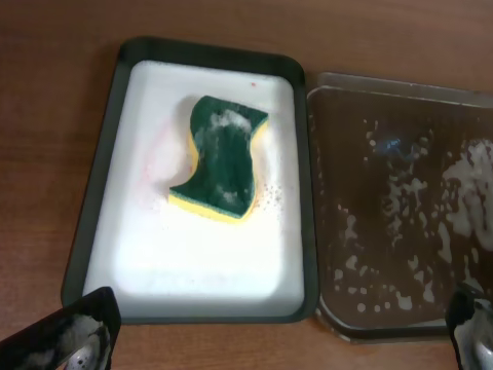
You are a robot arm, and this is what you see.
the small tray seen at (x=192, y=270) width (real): 19.6cm
